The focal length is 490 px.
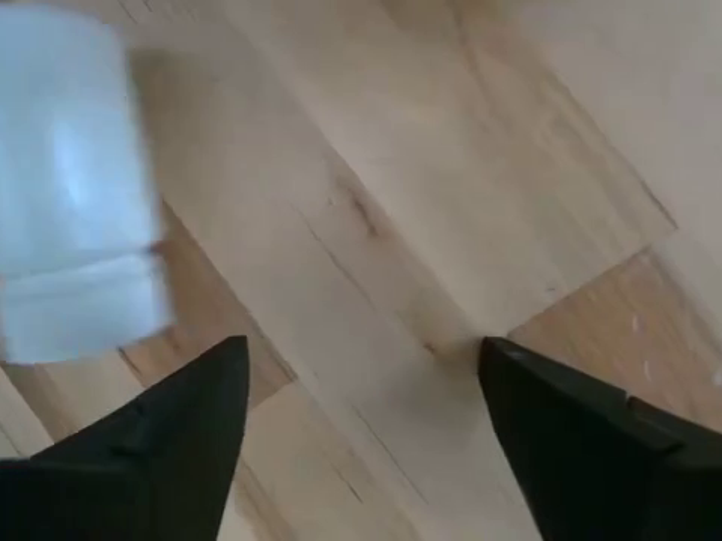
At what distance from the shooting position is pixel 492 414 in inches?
4.05

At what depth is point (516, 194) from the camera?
0.326 ft

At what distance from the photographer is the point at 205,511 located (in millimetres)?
76

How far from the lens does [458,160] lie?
101mm

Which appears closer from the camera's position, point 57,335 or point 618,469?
point 618,469

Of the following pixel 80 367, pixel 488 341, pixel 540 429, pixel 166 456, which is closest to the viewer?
pixel 166 456

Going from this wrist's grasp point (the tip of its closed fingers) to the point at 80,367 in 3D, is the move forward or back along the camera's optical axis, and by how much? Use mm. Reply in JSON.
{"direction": "forward", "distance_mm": 28}

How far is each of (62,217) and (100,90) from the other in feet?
0.090

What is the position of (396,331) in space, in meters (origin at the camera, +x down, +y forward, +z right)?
(0.014, 0.112, 0.008)

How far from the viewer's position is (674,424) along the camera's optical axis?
7.0 cm

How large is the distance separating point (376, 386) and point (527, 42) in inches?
3.10

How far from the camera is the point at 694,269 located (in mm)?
95

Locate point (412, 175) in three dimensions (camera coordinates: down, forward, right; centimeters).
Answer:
(-2.0, 10.3, 1.1)

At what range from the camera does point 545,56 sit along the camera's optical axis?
93 mm

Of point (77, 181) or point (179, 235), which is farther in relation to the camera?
point (179, 235)

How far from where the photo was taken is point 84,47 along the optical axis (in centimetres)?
9.3

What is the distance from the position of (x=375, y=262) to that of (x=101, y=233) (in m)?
0.060

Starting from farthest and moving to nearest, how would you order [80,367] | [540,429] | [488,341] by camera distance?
[80,367], [488,341], [540,429]

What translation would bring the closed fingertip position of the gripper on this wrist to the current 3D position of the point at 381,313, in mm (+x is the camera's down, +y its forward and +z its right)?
(-9, 2, 2)

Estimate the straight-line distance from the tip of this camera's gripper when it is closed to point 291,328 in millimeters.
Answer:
22

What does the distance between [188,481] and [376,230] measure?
62mm

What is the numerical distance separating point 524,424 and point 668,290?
38 mm

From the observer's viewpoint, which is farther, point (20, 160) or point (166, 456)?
point (20, 160)

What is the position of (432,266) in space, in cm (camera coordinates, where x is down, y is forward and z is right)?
(-0.1, 10.7, 1.5)

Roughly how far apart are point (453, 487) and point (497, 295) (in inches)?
1.89

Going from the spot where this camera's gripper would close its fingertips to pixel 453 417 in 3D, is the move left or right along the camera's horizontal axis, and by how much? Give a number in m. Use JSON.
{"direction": "right", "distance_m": 0.018}

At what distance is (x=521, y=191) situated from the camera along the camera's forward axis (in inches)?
3.90
